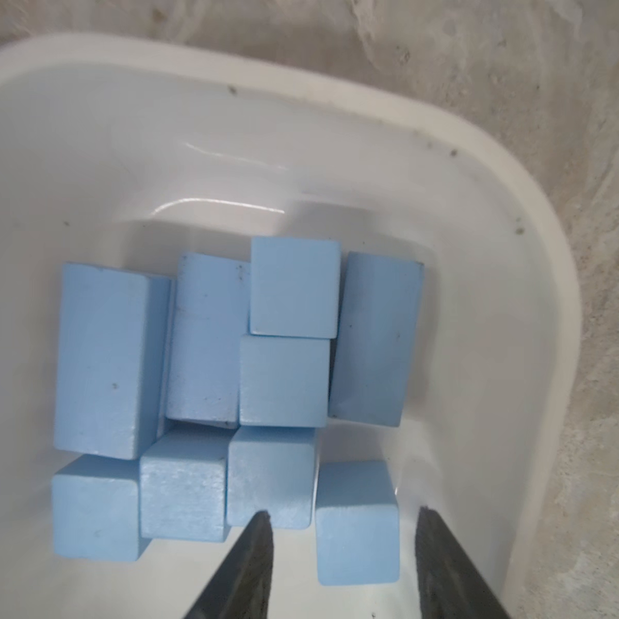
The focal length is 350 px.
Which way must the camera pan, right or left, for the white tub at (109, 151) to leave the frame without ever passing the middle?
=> right
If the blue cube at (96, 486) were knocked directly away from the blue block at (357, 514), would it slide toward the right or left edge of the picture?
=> left
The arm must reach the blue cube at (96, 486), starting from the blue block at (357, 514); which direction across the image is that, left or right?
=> left
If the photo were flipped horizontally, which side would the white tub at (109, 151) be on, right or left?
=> right
